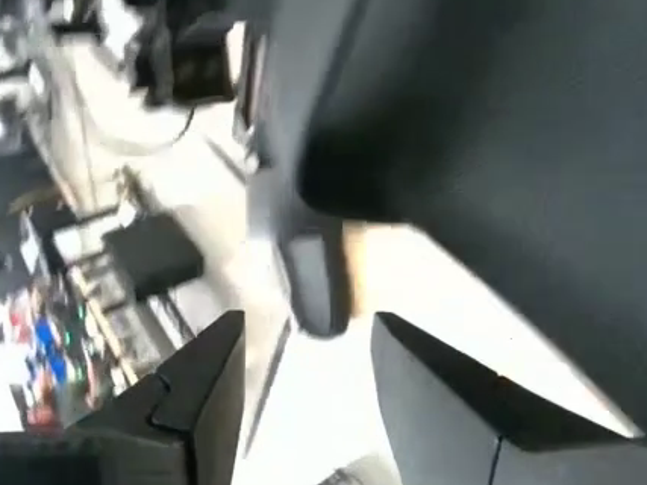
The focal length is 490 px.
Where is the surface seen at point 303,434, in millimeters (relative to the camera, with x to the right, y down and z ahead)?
(-137, 1269, 3223)

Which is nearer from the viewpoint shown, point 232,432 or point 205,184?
point 232,432

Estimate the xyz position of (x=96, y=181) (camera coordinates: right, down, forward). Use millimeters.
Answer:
(-2328, -629, 4811)

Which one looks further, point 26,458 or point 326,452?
point 326,452

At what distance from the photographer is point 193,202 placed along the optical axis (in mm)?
3465

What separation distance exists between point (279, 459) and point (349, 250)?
11.986 feet

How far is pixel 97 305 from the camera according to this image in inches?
159.58

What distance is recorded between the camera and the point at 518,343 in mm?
354

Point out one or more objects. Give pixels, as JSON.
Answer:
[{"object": "dark mass", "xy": [543, 172]}]

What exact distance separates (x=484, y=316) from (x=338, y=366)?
7.499ft

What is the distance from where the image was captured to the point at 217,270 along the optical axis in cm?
353.3

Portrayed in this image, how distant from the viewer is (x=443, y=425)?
73 millimetres

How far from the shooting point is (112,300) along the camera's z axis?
162.23 inches

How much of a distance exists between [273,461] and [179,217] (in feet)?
6.746

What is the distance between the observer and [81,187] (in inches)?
189.57

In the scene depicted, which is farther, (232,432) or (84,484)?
(232,432)

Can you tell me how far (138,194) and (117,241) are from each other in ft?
2.491

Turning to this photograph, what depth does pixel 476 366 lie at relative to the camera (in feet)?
0.268
